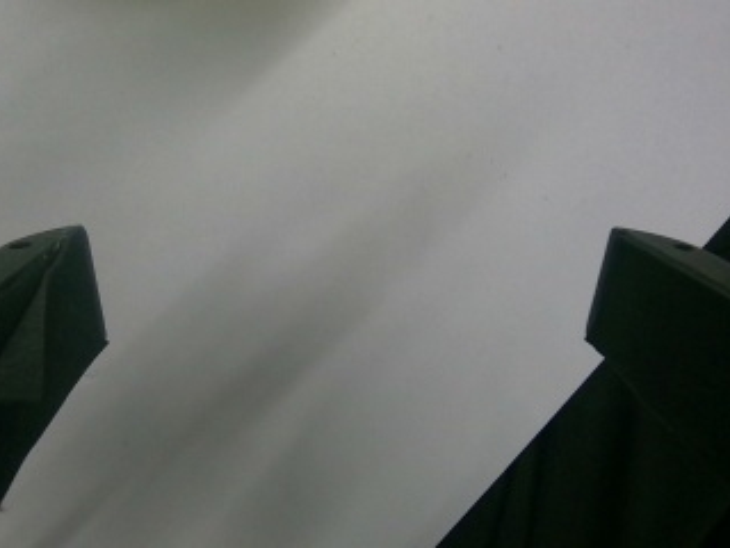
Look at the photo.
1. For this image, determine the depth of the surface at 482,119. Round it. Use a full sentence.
Seen from the camera, the surface at 482,119 lies at a depth of 16 centimetres.
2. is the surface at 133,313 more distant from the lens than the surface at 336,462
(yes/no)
No.
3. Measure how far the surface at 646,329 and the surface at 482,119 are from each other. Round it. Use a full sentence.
Measured point to point, the surface at 646,329 and the surface at 482,119 are 9 centimetres apart.
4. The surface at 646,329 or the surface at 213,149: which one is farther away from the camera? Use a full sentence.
Between the surface at 646,329 and the surface at 213,149, the object deeper in the scene is the surface at 213,149.
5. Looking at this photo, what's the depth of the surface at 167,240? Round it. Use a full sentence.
The surface at 167,240 sits 13 centimetres from the camera.
